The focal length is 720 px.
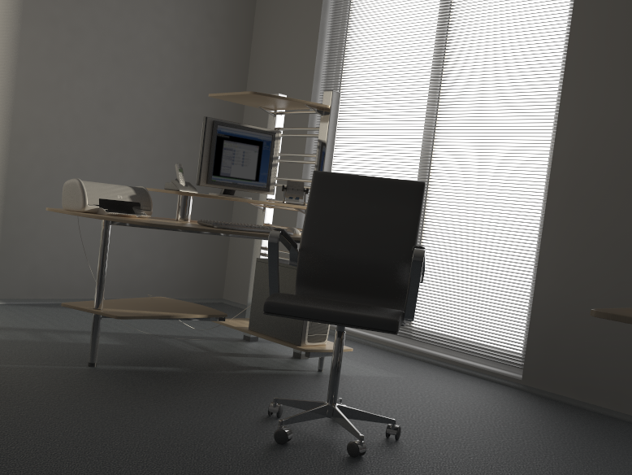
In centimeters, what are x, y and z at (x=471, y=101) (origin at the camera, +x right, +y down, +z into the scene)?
(98, -86, 460)

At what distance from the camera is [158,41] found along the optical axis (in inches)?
213

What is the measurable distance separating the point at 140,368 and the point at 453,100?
269 centimetres

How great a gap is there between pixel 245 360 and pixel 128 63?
8.36 feet

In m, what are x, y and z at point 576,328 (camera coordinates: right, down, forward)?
(1.40, 0.49, 3.95)

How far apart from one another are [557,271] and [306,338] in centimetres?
143

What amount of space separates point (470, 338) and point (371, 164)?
1509 millimetres

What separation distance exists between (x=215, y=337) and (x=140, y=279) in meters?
1.26

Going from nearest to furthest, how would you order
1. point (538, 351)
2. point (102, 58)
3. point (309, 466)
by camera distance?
1. point (309, 466)
2. point (538, 351)
3. point (102, 58)

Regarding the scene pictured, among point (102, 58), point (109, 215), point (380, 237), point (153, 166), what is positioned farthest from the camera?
point (153, 166)

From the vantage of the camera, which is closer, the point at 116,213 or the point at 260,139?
the point at 116,213

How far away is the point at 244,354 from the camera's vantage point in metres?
4.14

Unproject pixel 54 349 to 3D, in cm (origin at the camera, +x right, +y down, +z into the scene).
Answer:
(-136, 58, 367)

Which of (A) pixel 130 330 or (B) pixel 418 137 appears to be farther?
(B) pixel 418 137

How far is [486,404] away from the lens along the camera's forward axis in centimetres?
368

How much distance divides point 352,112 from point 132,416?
10.8 feet

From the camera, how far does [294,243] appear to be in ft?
9.68

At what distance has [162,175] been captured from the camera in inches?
220

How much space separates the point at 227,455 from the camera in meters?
2.46

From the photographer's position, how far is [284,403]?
116 inches

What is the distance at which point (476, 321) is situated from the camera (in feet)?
15.1

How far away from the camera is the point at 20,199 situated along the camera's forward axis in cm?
481

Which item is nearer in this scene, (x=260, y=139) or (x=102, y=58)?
(x=260, y=139)
